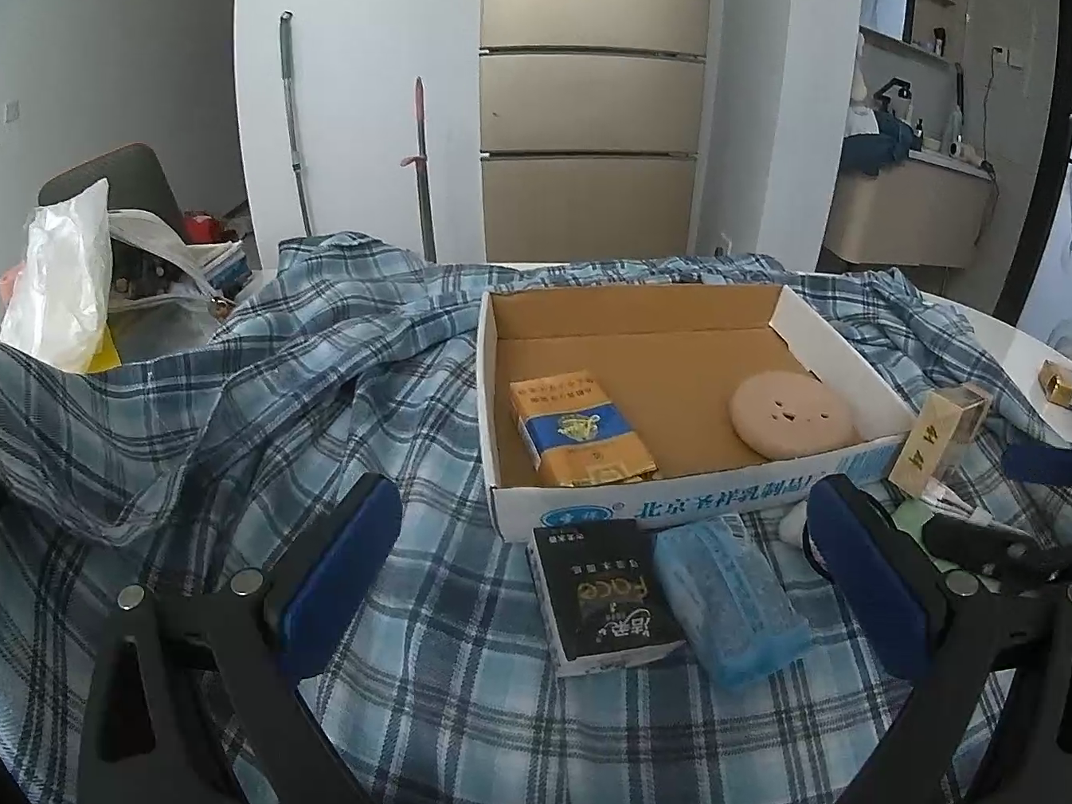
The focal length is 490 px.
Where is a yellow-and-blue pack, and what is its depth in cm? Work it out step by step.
Position in the image: (573, 429)
Endpoints: (523, 439), (626, 421)
Apparent size = sqrt((626 - 523)**2 + (439 - 421)**2) = 105 px
True size ~ 5.7 cm
Depth = focal length * true size / apparent size = 490 * 5.7 / 105 = 26.6 cm
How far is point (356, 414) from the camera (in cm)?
25.3
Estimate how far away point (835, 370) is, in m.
0.32
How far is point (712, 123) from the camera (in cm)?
158.2
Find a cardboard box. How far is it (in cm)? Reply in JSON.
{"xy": [670, 349], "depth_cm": 36.0}
